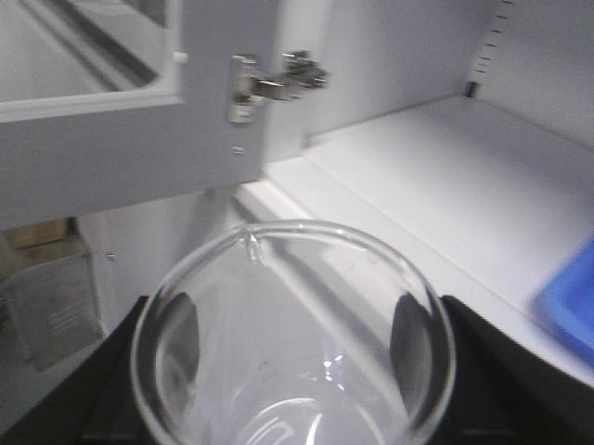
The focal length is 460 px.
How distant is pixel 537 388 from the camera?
72 millimetres

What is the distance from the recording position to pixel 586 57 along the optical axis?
587 millimetres

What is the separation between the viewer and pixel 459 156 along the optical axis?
550 millimetres

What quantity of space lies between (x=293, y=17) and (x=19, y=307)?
0.99 metres

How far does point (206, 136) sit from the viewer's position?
39.8cm

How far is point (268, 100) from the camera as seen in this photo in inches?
16.10

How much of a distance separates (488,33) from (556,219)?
327 mm

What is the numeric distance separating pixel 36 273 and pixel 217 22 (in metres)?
0.93

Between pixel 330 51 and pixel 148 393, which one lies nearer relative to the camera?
pixel 148 393

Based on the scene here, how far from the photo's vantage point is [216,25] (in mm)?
345

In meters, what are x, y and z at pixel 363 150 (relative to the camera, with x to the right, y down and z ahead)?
(0.078, -0.065, 0.532)

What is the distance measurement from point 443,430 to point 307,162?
42.4cm

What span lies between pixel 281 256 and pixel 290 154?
0.37m

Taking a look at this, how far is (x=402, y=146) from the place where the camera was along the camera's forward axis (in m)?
0.55

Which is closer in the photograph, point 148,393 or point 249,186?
point 148,393

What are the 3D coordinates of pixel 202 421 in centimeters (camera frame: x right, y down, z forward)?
(-2.2, 5.0, 10.8)

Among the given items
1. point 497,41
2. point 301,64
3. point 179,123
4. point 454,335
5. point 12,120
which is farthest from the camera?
point 497,41

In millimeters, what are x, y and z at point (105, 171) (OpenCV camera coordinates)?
(-153, -28, 368)

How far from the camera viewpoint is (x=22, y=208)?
0.35 m

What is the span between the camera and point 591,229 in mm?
456

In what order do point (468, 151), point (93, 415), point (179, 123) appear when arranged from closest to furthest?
1. point (93, 415)
2. point (179, 123)
3. point (468, 151)

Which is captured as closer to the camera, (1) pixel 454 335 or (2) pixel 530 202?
(1) pixel 454 335

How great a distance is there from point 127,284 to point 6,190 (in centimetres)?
62.7
